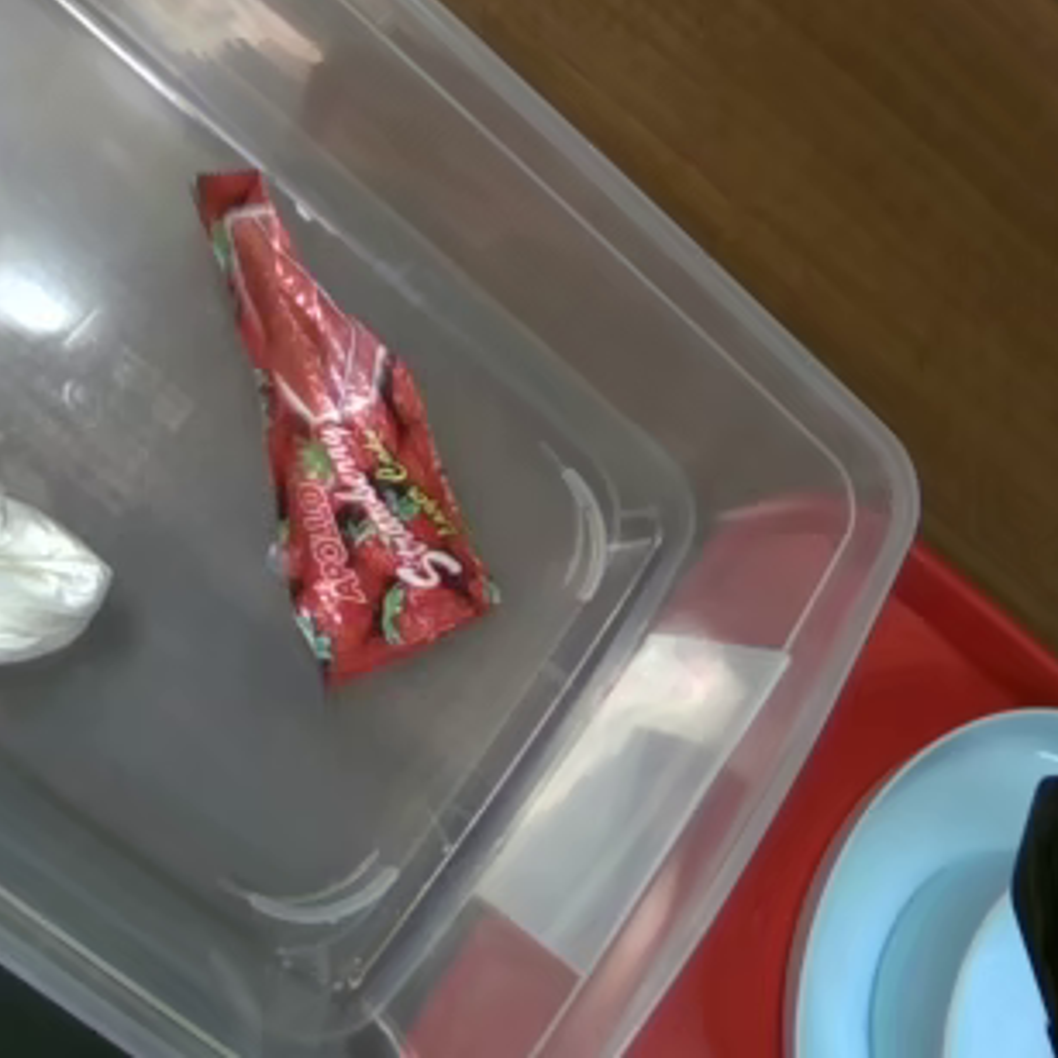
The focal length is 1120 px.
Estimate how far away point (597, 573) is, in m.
0.328
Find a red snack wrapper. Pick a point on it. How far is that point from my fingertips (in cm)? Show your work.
Where the fingertips would meet: at (475, 836), depth ≈ 9.5 cm
Red snack wrapper: at (387, 573), depth ≈ 29.6 cm
Forward = object depth - fingertip depth = 29.6 - 9.5 = 20.1 cm
Right of the fingertips ≈ -2.5 cm
Down from the fingertips ≈ 0.1 cm
Straight-line distance = √(forward² + right² + down²) = √(20.1² + (-2.5)² + 0.1²) = 20.3 cm
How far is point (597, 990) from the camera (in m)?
0.218
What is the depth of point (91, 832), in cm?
27.4
